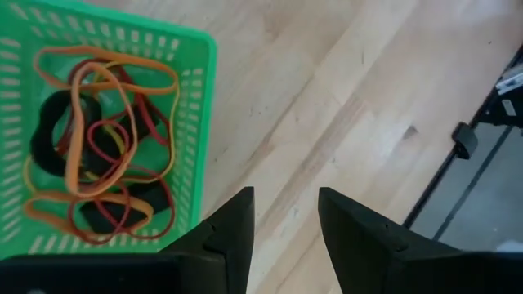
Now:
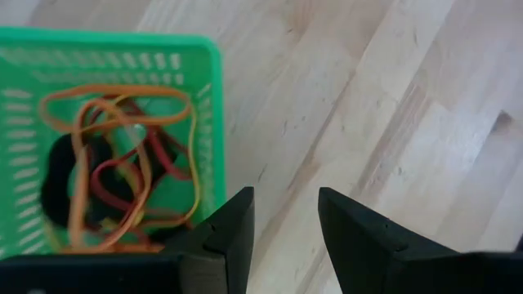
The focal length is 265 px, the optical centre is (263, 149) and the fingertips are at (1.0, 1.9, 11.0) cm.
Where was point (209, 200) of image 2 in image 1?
[184, 164]
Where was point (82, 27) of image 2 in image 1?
out of view
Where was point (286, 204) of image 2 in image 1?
[243, 174]
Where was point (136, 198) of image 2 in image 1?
[123, 156]
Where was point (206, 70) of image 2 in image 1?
[201, 57]
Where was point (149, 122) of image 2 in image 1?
[136, 90]
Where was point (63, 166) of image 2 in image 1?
[52, 117]
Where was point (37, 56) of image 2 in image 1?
[46, 16]
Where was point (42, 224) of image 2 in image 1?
[23, 168]
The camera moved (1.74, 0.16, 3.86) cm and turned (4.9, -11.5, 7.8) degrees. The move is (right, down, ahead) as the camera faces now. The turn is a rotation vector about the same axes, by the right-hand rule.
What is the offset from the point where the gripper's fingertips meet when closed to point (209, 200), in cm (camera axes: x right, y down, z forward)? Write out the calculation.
Match in image 1: (184, 164)
Lens distortion: small
Without the rotation = (184, 164) rotated by (-4.9, 11.5, -7.8) degrees = (243, 193)
Parallax in x = 243 - 209 = 34 px
Pixels from centre = 243 - 263 = -20 px
Depth = (focal length · move right - pixels from centre · move ahead) / parallax = (265 · 1.74 - (-20) · 3.86) / 34 = (461.1 - (-77.2)) / 34 = 538.3 / 34 = 15.8 cm
Right of the camera = (x - centre x) · depth / focal length = (209 - 263) · 15.8 / 265 = -3.2 cm
Down from the camera = (y - centre y) · depth / focal length = (200 - 149) · 15.8 / 265 = 3.0 cm
Offset = (right, down, depth) - fingertips = (-3.2, 3.0, 15.8) - (1.0, 1.9, 11.0) = (-4.2, 1.1, 4.8) cm
Would closing now pinch that exact spot? no
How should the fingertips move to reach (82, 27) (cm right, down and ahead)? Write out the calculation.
Match in image 1: out of view, so can't triangulate
Depth ≈ 15.8 cm
Right of the camera ≈ -10.9 cm
Down from the camera ≈ -7.4 cm
Offset = (right, down, depth) - fingertips = (-10.9, -7.4, 15.8) - (1.0, 1.9, 11.0) = (-11.9, -9.3, 4.8) cm
Would closing now pinch that exact spot? no
